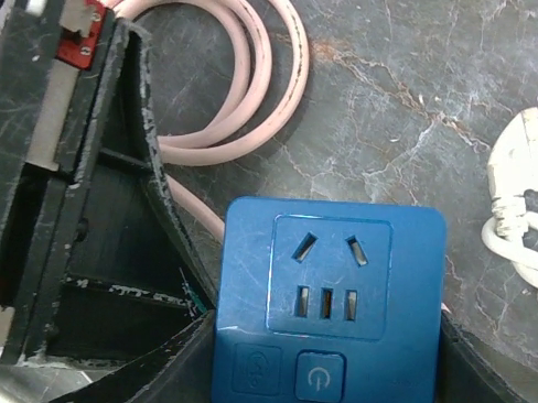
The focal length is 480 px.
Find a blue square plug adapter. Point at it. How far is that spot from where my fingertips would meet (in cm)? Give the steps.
Where the fingertips would meet: at (327, 319), depth ≈ 15.0 cm
Blue square plug adapter: at (330, 292), depth ≈ 12.5 cm
Forward = object depth - fingertip depth = 12.5 - 15.0 = -2.5 cm
Right of the fingertips ≈ 0.1 cm
Down from the fingertips ≈ -1.0 cm
Distance = √(forward² + right² + down²) = √((-2.5)² + 0.1² + (-1.0)²) = 2.7 cm
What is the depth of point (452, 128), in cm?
21.3
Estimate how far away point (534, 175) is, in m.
0.186
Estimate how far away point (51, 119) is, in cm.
12.2
